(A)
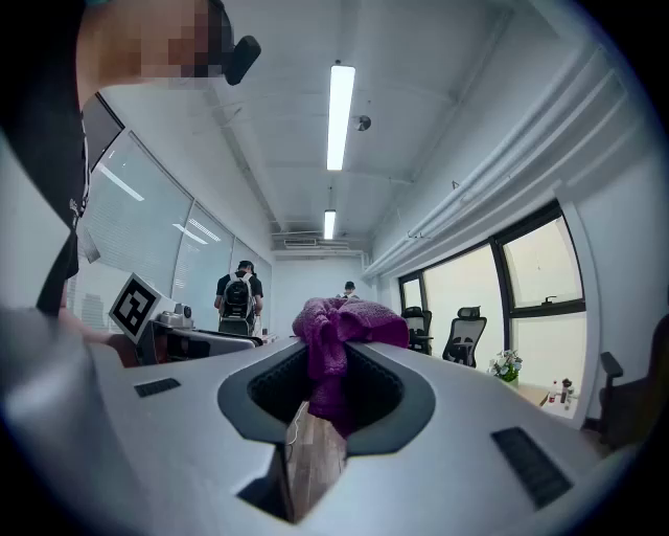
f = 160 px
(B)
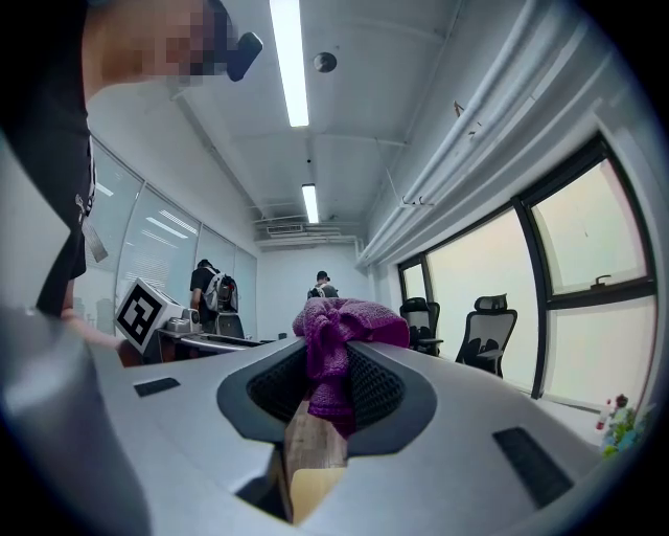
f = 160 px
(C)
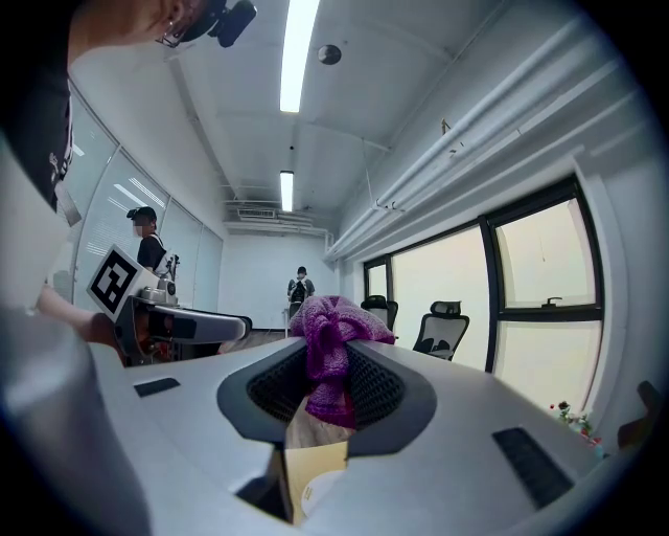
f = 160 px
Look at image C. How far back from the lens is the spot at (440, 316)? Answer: ~1.35 m
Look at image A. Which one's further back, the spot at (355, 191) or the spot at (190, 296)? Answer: the spot at (355, 191)
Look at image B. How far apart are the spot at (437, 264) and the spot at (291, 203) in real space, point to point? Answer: ~3.11 m
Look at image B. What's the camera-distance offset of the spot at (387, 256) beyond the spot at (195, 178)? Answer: ~1.47 m
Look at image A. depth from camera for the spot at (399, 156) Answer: ~2.07 m
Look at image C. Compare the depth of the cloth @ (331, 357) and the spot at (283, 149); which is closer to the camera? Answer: the cloth @ (331, 357)
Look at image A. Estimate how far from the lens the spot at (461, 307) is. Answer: ~1.70 m
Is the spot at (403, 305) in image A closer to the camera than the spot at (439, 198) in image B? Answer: no
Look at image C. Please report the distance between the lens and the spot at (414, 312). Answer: ~2.01 m
